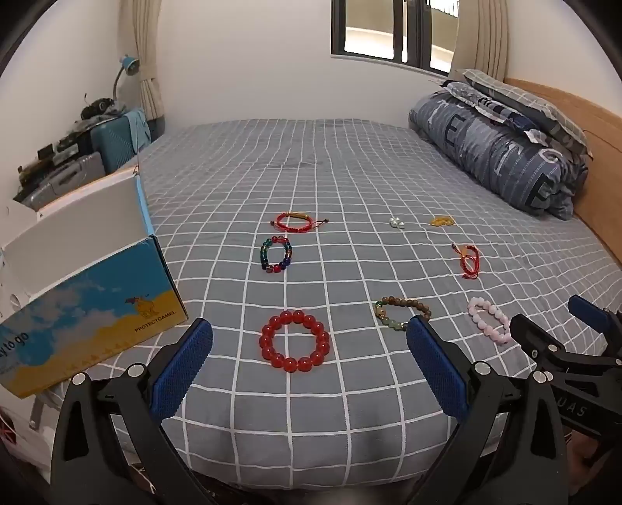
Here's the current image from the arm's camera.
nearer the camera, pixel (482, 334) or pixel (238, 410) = pixel (238, 410)
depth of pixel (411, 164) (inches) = 30.8
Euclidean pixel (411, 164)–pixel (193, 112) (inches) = 45.5
